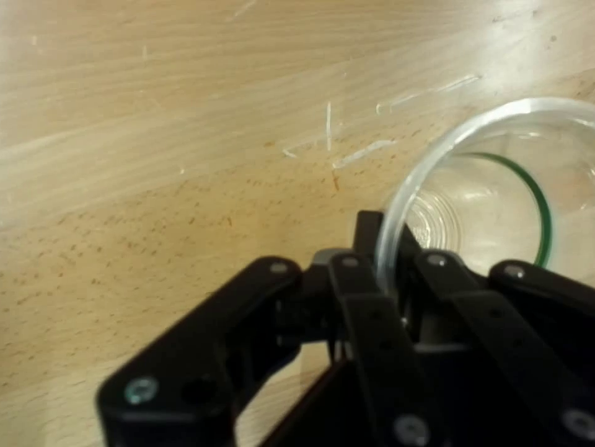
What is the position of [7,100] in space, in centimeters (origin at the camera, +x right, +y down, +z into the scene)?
(-15.4, -6.5, 24.5)

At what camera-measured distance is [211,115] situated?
0.258 meters

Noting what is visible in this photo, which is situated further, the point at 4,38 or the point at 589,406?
the point at 4,38

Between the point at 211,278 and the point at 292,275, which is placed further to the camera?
the point at 211,278

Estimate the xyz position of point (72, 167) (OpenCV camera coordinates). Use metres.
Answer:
(-0.123, -0.031, 0.250)

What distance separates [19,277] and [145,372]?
202mm

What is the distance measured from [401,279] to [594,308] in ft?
0.173

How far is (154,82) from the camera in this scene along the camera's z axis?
0.253m

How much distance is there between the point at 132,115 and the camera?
0.829 ft

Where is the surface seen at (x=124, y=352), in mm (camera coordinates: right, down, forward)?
(-97, 73, 259)

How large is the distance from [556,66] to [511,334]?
25.6 cm

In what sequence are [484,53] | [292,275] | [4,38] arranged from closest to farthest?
[292,275]
[4,38]
[484,53]

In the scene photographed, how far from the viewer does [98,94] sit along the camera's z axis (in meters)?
0.250

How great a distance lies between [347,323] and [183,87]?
20.0 cm

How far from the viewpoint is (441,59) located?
0.273 m

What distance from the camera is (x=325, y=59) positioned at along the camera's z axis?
0.264 meters

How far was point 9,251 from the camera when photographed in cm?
24.9

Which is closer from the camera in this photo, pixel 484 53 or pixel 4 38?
pixel 4 38

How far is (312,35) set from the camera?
263 millimetres

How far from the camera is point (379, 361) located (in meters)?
0.085

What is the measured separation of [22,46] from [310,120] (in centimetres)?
15.9

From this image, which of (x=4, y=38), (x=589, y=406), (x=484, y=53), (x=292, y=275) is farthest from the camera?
(x=484, y=53)
